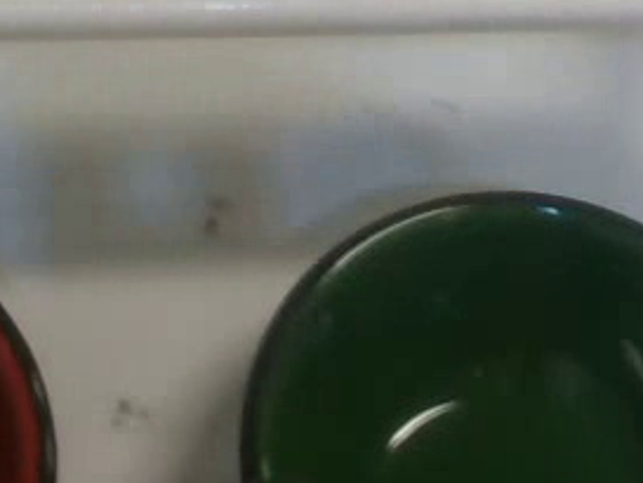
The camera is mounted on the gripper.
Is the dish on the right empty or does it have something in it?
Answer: The part of it I can see looks empty, with only light reflecting off its inside.
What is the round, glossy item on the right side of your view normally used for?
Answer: It looks like a bowl, which is normally used for holding or serving food.
Checking: how far is the green bowl at [540, 458] from my camera right now? Round it.
Answer: 17 inches
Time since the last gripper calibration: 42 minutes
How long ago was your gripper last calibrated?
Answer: My gripper was last calibrated 42 minutes ago.
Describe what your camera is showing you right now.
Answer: I see part of a shiny dark green bowl on a pale, slightly marked surface, with the edge of something red with a dark rim at the left.
